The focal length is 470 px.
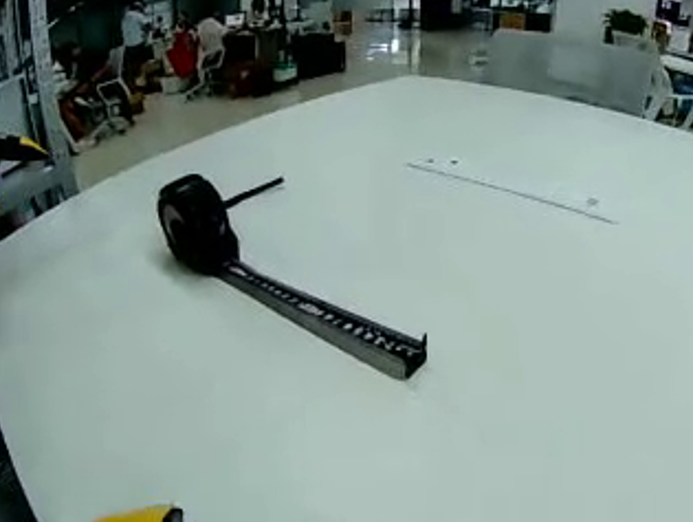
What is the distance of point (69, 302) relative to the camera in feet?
1.408

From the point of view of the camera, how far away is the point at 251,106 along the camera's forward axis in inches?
158.56

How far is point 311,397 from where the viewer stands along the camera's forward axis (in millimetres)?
296

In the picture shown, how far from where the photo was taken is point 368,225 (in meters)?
0.493

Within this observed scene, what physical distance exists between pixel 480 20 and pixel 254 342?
20.812ft

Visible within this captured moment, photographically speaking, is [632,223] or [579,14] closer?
[632,223]

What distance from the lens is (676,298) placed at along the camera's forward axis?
33.7cm

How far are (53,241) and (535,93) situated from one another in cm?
113.6

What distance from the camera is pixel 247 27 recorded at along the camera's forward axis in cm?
462.0

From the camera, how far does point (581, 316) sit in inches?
13.15

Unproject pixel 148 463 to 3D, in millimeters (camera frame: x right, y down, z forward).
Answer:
(-134, 124, 259)

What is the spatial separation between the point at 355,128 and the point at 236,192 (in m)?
0.306

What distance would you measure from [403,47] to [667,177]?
212.82 inches

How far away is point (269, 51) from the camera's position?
4.426 meters

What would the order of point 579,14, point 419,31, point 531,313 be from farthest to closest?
point 419,31, point 579,14, point 531,313

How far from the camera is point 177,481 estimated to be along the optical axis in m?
0.247

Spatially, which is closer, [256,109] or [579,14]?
[256,109]

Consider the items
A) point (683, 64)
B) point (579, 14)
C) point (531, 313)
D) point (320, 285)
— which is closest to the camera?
point (531, 313)

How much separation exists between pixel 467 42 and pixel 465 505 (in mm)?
6074

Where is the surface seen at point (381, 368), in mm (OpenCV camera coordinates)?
(23, 74, 311)

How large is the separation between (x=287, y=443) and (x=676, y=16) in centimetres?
657.2

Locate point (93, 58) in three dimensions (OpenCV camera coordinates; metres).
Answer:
(-2.995, -2.280, 4.345)
